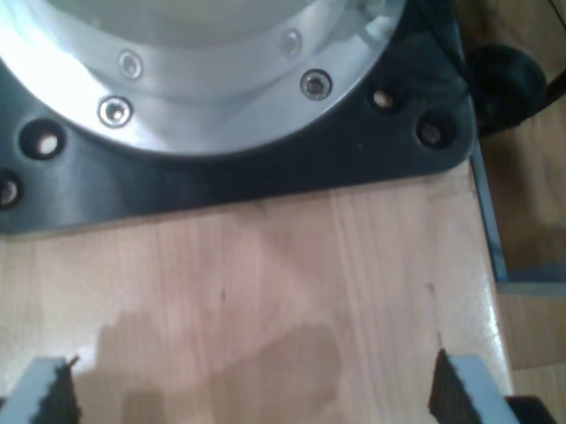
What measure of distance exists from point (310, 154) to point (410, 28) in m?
0.044

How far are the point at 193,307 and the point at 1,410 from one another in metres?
0.071

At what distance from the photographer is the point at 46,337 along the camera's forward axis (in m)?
0.170

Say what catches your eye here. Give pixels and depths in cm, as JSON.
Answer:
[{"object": "black base plate", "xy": [208, 179], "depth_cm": 16.2}]

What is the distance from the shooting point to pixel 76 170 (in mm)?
170

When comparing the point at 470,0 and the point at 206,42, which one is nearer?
the point at 206,42

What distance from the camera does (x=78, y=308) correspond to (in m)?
0.172

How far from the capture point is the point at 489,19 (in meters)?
1.056

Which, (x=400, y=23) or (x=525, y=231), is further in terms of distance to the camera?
(x=525, y=231)

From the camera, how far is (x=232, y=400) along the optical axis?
0.171 m

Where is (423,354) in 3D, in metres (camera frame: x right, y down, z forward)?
(0.039, 0.039, 0.175)

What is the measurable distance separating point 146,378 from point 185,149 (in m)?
0.064

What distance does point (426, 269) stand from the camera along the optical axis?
178 millimetres

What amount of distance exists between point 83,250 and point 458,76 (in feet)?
0.385

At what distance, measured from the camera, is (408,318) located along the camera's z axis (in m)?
0.176

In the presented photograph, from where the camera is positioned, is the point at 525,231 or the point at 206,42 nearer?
the point at 206,42

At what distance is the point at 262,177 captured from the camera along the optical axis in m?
0.164

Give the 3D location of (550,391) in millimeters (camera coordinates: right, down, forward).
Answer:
(399, 269, 950)
